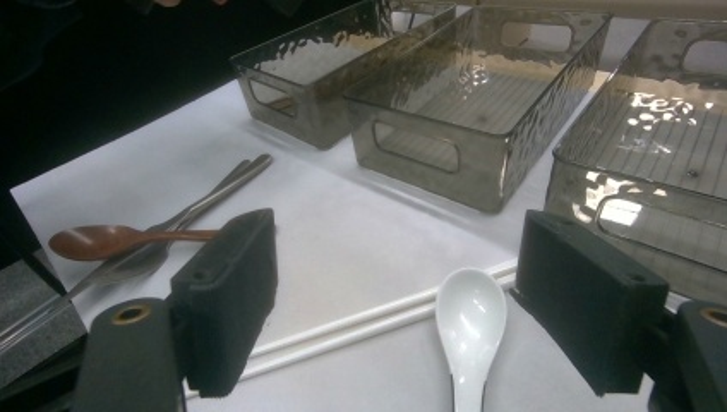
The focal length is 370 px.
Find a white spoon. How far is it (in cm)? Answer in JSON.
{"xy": [470, 296], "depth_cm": 23.8}
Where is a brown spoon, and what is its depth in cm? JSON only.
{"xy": [84, 242], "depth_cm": 30.4}
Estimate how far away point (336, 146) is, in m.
0.411
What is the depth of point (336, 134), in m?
0.411
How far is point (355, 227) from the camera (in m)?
0.317
